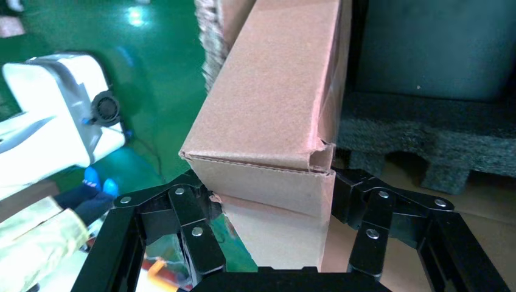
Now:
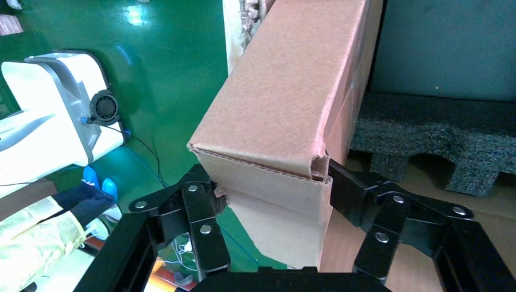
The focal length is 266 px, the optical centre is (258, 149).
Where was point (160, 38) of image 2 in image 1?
[161, 39]
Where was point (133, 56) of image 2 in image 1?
[134, 57]
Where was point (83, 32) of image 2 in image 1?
[84, 33]
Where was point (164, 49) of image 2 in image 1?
[165, 50]
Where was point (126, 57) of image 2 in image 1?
[127, 58]
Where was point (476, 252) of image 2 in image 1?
on the gripper
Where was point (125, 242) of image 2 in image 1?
on the gripper
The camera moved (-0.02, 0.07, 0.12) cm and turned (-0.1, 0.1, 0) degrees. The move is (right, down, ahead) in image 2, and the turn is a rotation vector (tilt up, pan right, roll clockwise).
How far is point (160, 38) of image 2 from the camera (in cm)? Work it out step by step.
Same point in image 1: (161, 39)
Lens distortion: small
Without the rotation = (161, 39) rotated by (0.1, -0.1, 0) degrees = (160, 38)
Parallax in x = 160 - 160 = 0 px, too small to triangulate
Estimated depth: about 47.3 cm
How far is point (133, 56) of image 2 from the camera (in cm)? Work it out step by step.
Same point in image 1: (134, 57)
Lens distortion: small
Without the rotation = (134, 57) rotated by (0.1, -0.1, 0) degrees = (133, 56)
Parallax in x = 133 - 133 = 0 px, too small to triangulate
Estimated depth: about 52.3 cm
